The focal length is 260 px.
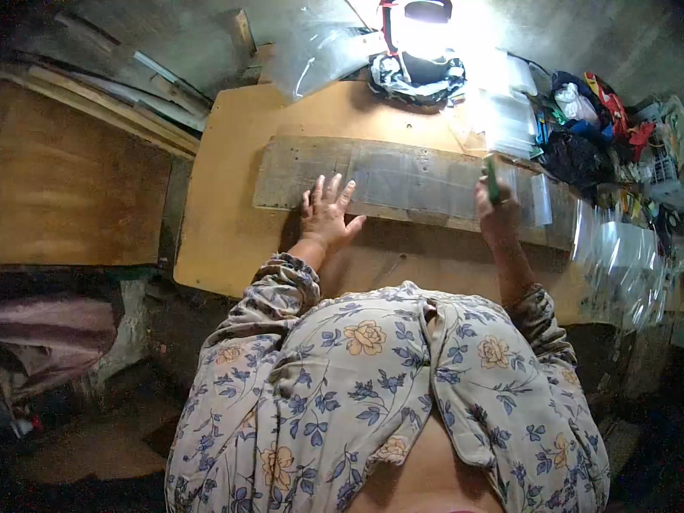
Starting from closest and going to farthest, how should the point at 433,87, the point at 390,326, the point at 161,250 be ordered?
the point at 390,326 < the point at 433,87 < the point at 161,250

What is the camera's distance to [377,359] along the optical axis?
0.200 metres

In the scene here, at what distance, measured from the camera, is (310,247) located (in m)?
0.422

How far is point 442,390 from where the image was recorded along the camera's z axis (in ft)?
0.585

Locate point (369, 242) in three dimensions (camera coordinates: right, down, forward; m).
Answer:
(0.052, -0.026, 0.490)

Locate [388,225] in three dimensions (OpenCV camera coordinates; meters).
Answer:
(0.086, -0.058, 0.481)

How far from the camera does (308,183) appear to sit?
1.634 ft

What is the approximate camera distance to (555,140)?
43.6 cm

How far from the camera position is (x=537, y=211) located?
428 millimetres

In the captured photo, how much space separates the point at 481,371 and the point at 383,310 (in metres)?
0.108

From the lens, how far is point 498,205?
32.3 cm

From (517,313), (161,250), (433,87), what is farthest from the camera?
(161,250)

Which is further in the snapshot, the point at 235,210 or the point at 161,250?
the point at 161,250

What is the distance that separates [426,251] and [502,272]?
156 millimetres

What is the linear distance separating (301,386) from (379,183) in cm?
39.3

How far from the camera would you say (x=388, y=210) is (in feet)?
1.549

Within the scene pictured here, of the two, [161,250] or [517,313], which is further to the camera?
[161,250]

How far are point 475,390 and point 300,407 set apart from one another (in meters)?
0.138

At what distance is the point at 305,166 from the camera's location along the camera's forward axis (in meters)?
0.502

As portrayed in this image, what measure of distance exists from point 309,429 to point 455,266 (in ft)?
1.297

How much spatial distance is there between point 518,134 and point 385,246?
429 mm

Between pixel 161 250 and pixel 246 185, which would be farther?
pixel 161 250

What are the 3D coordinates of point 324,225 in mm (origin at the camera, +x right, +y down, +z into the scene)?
(-29, -52, 437)
